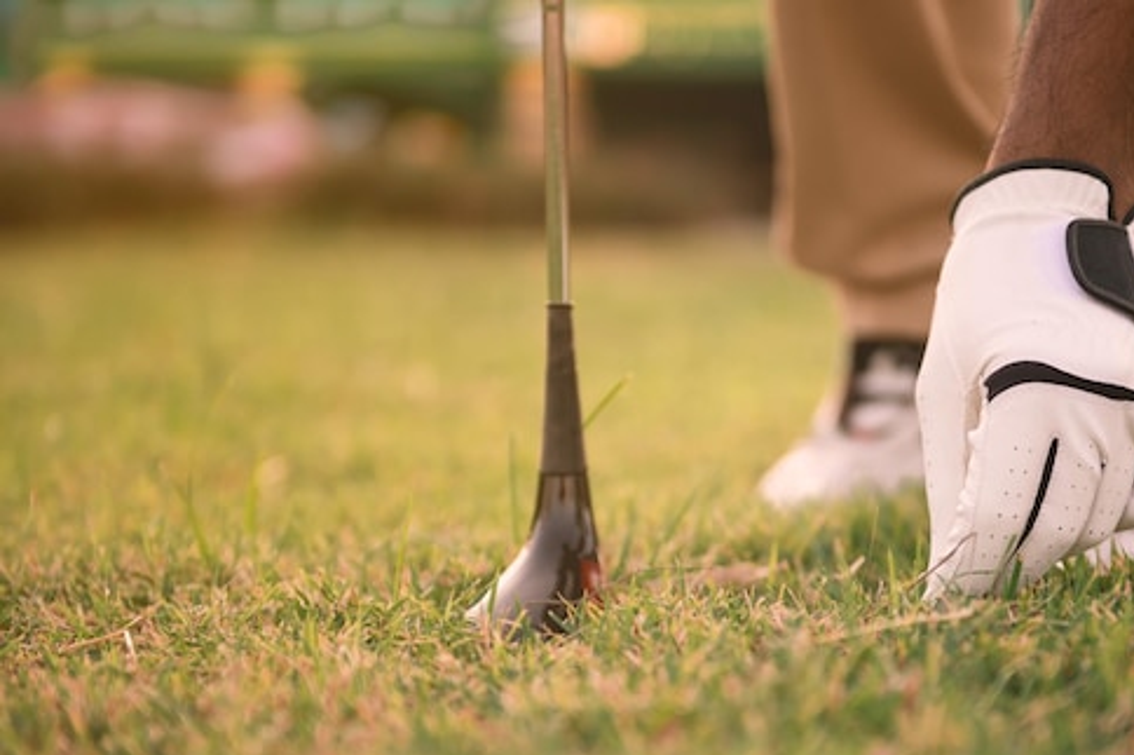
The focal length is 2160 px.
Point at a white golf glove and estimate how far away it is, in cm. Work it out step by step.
Location: (1043, 383)
Opposite edges: (1020, 585), (1057, 162)
Size in the image = √((1057 - 1020)² + (585 - 162)²) = 425 px
True size ≈ 16.6 cm
Depth = focal length × true size / size in the image = 2160 × 16.6 / 425 = 84.4 cm
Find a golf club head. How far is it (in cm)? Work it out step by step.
Location: (547, 563)
Opposite edges: (507, 636), (589, 481)
Size in the image = √((589 - 507)² + (636 - 481)²) = 175 px
True size ≈ 7.1 cm
Depth = focal length × true size / size in the image = 2160 × 7.1 / 175 = 87.6 cm
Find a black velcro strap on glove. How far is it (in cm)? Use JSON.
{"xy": [1109, 270], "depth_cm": 84.2}
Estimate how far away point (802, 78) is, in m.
1.23
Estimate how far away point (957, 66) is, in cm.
123.5
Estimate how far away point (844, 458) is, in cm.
119.5
